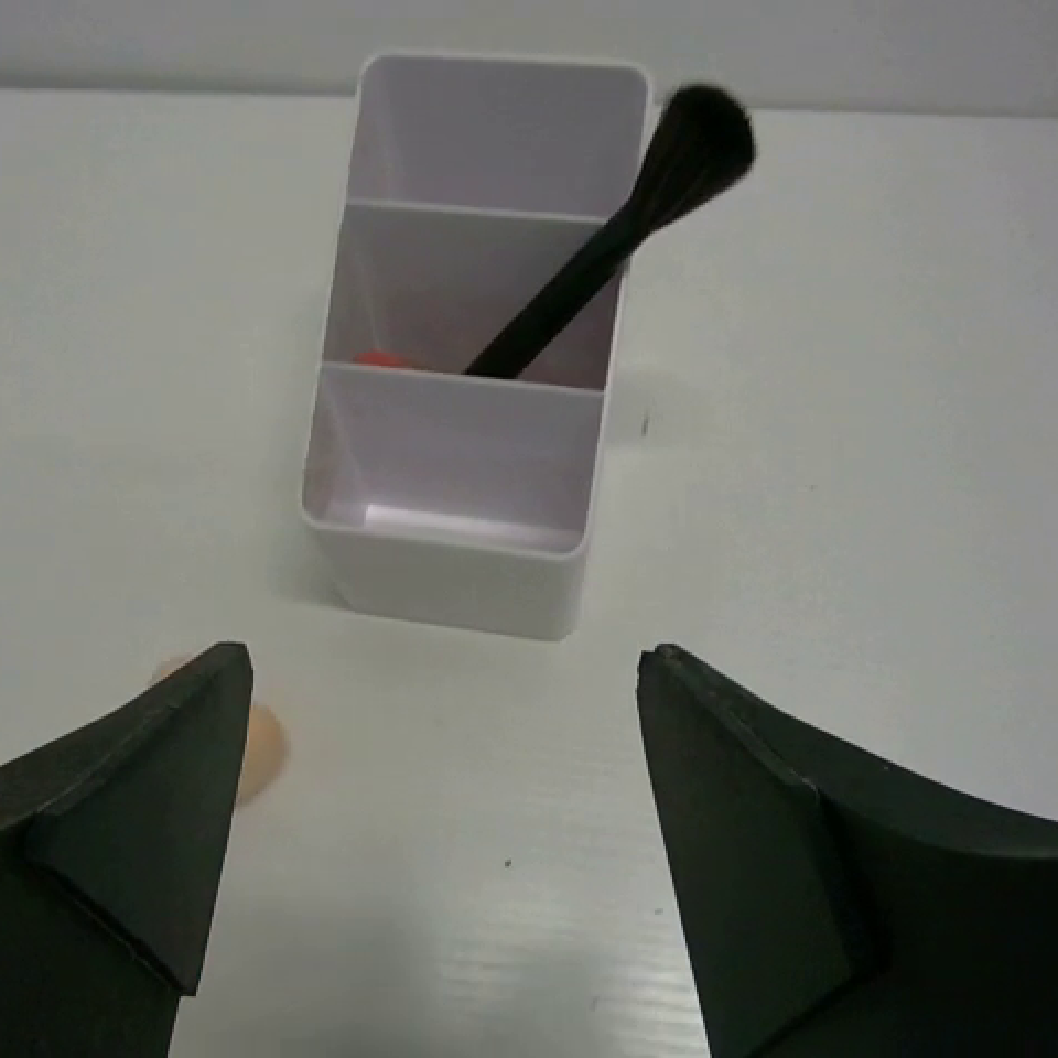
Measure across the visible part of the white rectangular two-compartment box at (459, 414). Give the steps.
Actual size ~ 19.4 cm
Opposite edges: (432, 621), (508, 57)
Size in the image = sqrt((508 - 432)**2 + (621 - 57)**2) = 569 px
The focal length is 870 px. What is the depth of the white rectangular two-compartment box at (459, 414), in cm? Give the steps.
Depth = focal length * actual size / size in the image = 870 * 19.4 / 569 = 29.7 cm
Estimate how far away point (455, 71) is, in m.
0.287
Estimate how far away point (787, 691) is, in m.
0.311
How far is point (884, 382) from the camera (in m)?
0.373
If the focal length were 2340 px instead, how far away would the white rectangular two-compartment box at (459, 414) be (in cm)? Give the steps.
Depth = focal length * actual size / size in the image = 2340 * 19.4 / 569 = 79.8 cm
